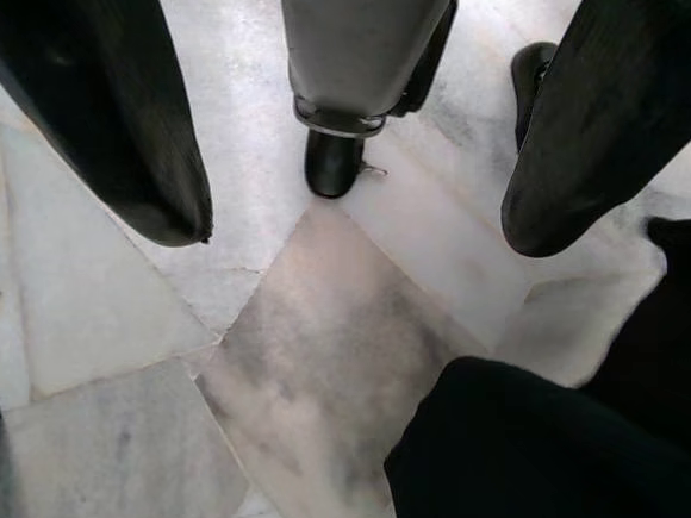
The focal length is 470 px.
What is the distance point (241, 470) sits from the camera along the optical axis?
62.4 centimetres

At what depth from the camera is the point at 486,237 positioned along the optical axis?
0.639 m

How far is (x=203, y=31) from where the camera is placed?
23.87 inches

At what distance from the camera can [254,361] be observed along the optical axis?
0.624 meters

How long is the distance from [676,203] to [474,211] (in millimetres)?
290

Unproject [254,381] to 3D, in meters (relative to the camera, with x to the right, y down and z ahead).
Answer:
(-0.120, 0.162, 0.625)

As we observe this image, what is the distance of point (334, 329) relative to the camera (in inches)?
24.81

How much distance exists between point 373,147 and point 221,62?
0.219 m

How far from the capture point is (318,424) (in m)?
0.631

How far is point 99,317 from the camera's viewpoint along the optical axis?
61.1cm

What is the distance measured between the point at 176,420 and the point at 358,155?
1.356ft

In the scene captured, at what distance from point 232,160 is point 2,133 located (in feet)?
0.933

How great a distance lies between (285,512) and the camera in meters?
0.630

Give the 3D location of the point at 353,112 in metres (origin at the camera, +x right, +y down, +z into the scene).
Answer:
(0.005, -0.093, 0.305)

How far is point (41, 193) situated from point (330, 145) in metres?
0.373

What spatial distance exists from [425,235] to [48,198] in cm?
48.5

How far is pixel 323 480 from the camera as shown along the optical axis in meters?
0.632

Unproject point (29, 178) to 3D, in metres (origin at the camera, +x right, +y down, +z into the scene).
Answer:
(-0.398, -0.102, 0.604)
